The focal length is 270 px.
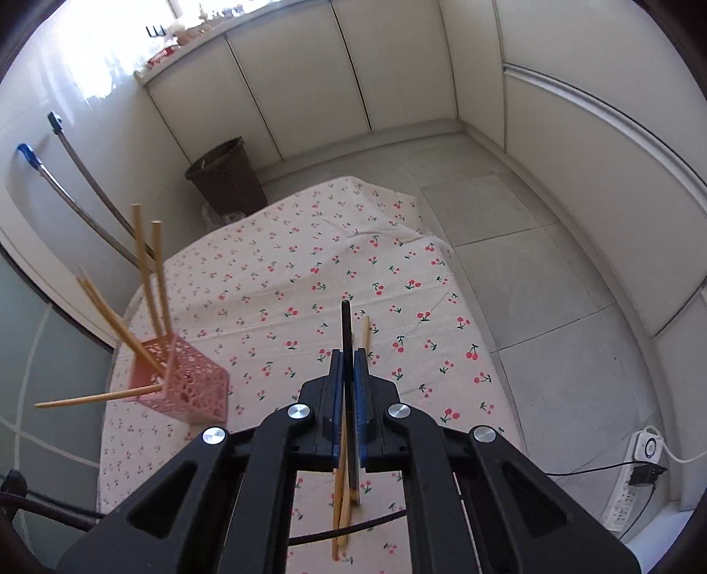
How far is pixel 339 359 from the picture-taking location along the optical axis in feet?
0.372

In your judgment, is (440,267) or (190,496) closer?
(190,496)

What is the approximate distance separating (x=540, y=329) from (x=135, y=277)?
3.480ft

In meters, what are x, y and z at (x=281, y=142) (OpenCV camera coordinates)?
(-0.286, -0.633, 1.009)

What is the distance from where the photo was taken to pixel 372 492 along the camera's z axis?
19.1 centimetres

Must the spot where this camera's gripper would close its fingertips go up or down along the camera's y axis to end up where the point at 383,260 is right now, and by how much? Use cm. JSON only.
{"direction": "up", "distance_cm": 7.6}

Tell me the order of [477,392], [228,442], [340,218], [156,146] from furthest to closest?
1. [156,146]
2. [340,218]
3. [477,392]
4. [228,442]

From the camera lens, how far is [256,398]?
0.910 feet

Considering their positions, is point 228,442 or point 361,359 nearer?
point 228,442

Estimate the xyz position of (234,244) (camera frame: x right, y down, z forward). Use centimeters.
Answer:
(-20.3, -8.4, 45.3)

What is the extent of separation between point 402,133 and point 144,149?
1065mm

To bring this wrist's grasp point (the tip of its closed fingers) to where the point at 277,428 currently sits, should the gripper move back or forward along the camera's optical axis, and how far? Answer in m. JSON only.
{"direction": "back", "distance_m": 0.060}

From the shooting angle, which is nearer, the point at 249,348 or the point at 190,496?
the point at 190,496

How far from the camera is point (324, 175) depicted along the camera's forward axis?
106.6 centimetres

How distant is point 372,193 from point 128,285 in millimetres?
704

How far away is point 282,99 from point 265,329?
96.8 centimetres

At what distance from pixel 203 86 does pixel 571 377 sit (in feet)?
4.783

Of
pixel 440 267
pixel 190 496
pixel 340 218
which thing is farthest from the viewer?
pixel 340 218

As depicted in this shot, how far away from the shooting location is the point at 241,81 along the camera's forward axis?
75.6 cm

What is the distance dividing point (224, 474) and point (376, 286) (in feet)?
0.925

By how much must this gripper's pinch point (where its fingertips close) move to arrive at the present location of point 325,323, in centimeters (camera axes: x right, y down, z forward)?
(-2.7, 0.0, 18.3)

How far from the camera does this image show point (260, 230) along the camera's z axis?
45.7 cm

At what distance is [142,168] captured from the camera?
2.277 ft

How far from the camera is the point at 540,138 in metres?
0.510

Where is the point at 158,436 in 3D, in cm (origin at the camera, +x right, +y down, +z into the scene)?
(-26.6, 20.2, 27.1)

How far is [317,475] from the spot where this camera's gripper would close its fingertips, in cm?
16.1

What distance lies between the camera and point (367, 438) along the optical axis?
7.2 centimetres
